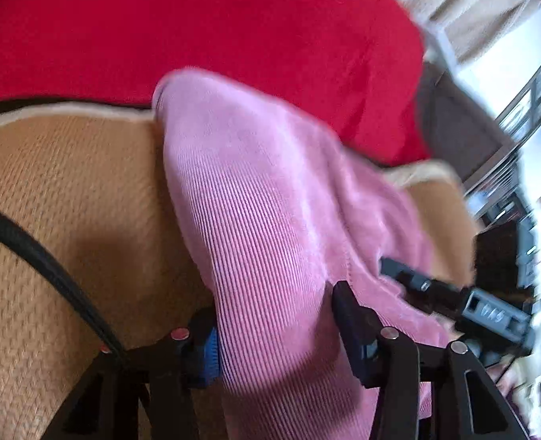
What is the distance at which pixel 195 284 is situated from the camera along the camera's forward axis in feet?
0.57

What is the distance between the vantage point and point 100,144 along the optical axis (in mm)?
199

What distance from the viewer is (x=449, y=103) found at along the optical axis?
758mm

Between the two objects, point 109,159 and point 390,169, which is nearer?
point 109,159

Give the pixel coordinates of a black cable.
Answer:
[36, 257]

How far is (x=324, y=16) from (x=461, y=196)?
67.2cm

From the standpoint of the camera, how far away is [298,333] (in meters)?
0.09

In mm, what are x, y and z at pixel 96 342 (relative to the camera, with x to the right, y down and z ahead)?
(-115, 78, 114)

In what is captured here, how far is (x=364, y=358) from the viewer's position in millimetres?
68

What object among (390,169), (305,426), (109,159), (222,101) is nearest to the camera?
(305,426)

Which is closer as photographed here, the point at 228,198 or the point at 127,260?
the point at 228,198

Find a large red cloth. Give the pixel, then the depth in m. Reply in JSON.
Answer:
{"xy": [203, 22], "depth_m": 0.307}

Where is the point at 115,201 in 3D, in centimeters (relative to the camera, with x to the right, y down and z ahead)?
(-13.1, -1.6, 17.7)

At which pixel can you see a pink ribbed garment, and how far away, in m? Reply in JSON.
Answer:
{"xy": [267, 205], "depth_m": 0.121}

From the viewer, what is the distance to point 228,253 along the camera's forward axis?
10.4 centimetres

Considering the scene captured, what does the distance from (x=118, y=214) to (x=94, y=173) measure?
0.173 ft

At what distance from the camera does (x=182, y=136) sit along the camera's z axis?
0.449 ft

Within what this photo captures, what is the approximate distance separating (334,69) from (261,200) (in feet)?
1.58

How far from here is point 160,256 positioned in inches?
6.81

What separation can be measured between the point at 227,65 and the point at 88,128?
263 mm

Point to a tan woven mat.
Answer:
(56, 197)
